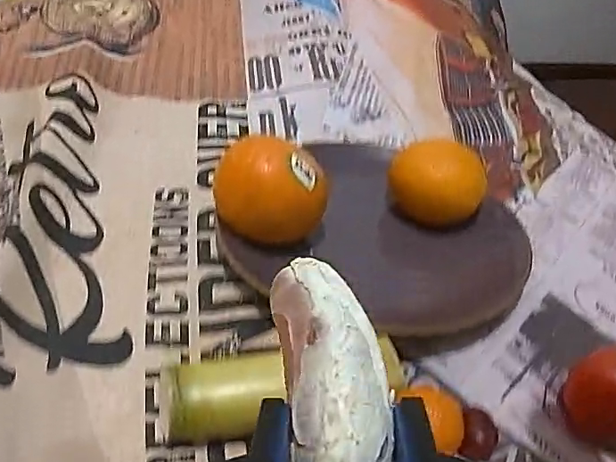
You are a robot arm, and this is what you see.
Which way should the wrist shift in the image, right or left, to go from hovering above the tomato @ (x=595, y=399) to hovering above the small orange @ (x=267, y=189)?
left
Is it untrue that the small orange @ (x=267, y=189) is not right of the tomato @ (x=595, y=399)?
no
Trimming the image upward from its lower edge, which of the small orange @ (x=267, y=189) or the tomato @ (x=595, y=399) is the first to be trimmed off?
the tomato
